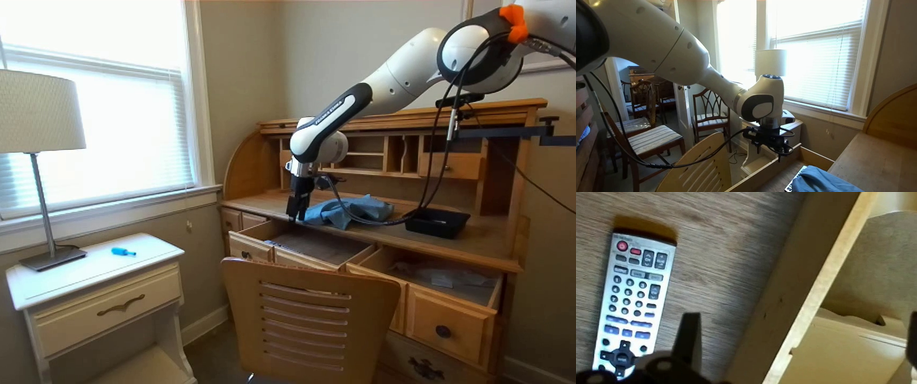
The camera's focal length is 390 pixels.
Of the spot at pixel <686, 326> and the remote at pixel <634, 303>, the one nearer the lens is the spot at pixel <686, 326>.
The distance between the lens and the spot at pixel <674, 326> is 35.1cm.
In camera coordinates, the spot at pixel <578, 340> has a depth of 34.8cm.
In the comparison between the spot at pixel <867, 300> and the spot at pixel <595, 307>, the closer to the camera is the spot at pixel <595, 307>.
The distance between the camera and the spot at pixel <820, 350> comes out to 99.0cm.
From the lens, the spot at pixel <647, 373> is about 11.2cm away.
